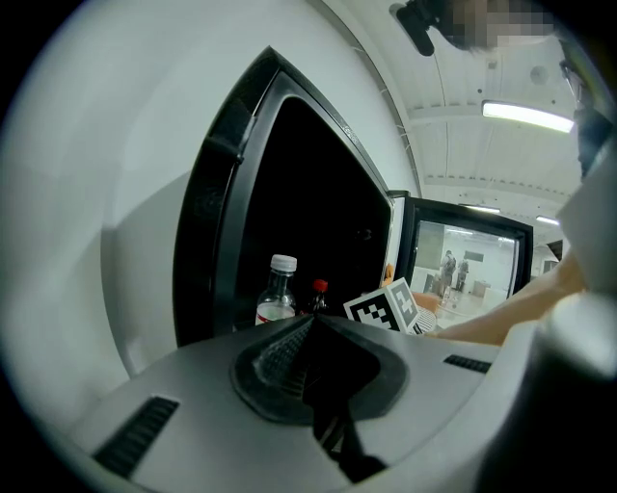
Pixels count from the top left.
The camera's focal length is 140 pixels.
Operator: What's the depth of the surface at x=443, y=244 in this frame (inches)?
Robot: 10.9 in
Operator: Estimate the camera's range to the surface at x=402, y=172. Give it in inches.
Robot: 70.4 in
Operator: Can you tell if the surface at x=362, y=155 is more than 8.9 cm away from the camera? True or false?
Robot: true
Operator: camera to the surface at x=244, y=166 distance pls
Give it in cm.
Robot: 7.2 cm
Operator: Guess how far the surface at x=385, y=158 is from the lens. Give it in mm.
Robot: 1217 mm
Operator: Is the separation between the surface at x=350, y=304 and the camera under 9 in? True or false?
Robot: true
